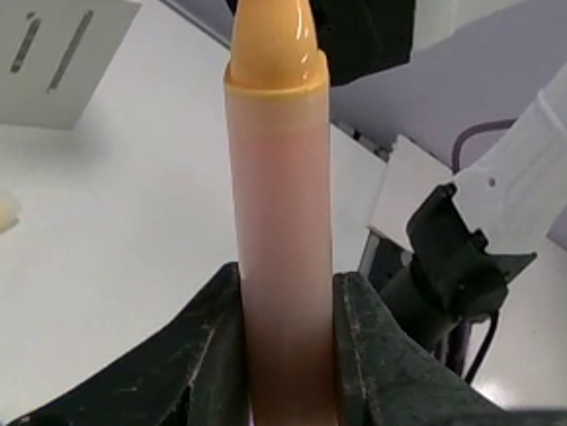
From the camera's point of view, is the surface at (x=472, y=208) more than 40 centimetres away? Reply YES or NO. YES
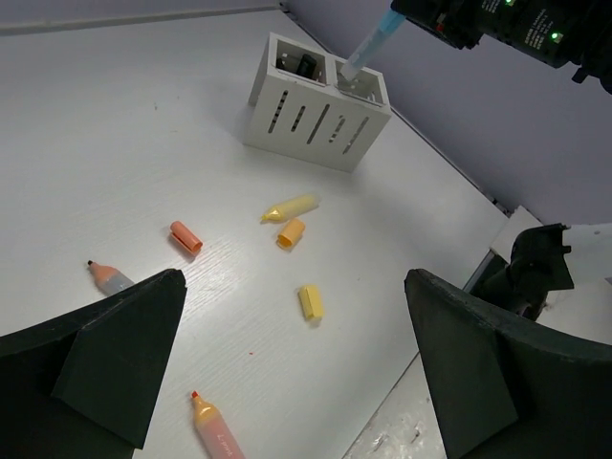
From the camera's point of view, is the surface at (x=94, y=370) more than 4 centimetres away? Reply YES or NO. YES
